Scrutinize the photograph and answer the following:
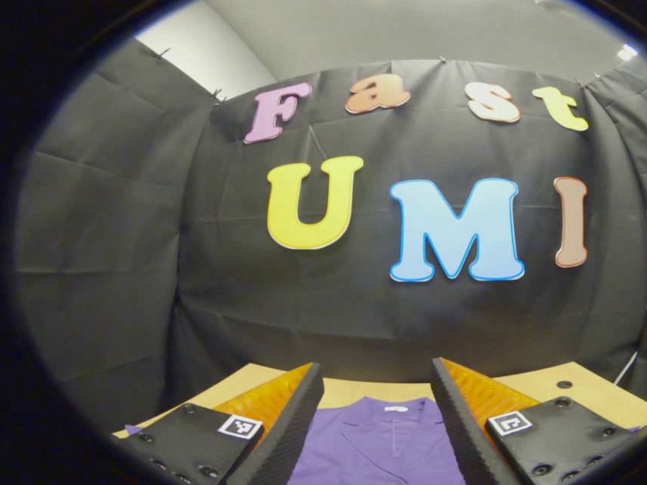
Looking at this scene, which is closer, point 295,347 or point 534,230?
point 534,230

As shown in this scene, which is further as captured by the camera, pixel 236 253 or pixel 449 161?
pixel 236 253

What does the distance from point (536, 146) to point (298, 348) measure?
113.0 centimetres

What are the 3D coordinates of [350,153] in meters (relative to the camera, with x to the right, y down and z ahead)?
(0.083, -0.356, 0.797)

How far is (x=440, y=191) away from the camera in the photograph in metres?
0.64

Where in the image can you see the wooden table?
(572, 395)

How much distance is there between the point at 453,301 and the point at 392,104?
82.1 centimetres

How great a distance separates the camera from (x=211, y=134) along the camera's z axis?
113.6cm

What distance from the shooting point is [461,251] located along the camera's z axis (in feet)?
1.93

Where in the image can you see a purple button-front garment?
(383, 460)

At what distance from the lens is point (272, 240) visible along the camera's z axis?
84.7 centimetres

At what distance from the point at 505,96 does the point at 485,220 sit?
24.18 inches

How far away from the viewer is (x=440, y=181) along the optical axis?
643 millimetres

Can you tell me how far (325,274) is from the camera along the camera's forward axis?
2.435 ft

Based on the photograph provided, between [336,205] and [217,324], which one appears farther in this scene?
[217,324]

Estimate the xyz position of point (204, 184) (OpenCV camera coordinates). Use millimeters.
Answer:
(-596, -319, 1065)

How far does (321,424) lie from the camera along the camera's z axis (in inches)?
16.98

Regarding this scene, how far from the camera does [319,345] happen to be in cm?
71.6

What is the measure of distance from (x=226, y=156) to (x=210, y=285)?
26.27 inches
